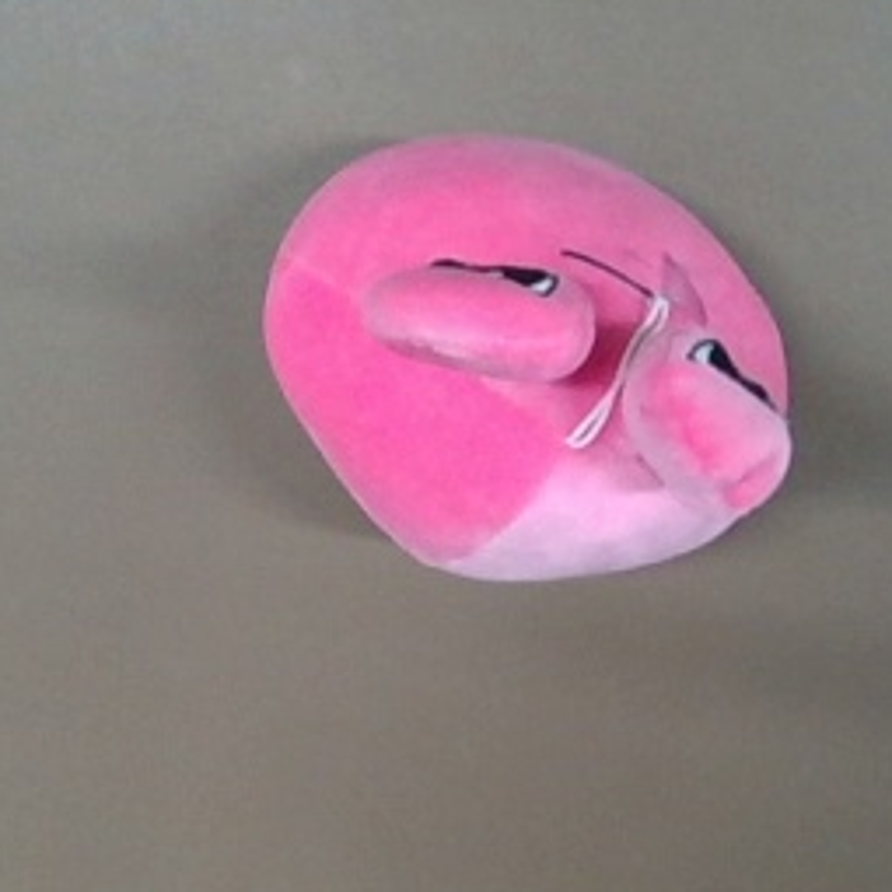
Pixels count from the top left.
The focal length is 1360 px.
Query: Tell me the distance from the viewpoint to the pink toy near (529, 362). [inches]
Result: 14.0 inches
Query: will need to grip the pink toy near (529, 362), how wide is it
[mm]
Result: 174 millimetres
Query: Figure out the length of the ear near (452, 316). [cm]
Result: 6.2 centimetres
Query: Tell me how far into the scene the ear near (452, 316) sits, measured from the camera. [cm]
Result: 35.7 centimetres
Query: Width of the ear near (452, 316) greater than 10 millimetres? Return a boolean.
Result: True
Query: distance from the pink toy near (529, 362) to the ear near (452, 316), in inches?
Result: 0.9 inches
